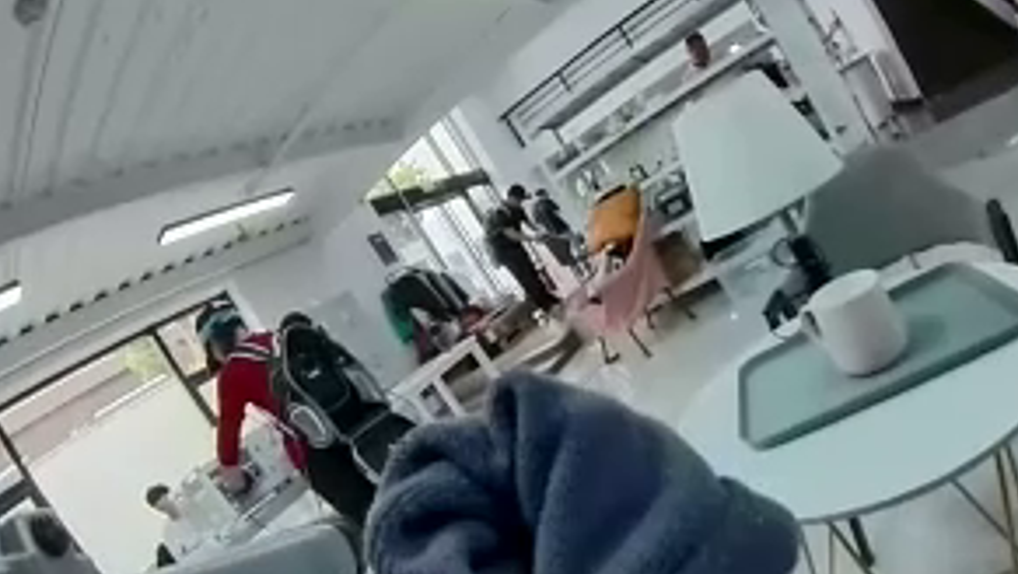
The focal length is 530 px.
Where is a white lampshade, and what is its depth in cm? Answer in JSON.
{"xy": [750, 155], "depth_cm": 59.8}
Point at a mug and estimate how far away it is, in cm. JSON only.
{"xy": [851, 316], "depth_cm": 49.8}
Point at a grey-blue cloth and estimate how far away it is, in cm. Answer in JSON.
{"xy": [561, 533], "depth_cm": 9.3}
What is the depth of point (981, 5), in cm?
352.4
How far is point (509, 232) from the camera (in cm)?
423.8
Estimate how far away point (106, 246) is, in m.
2.931
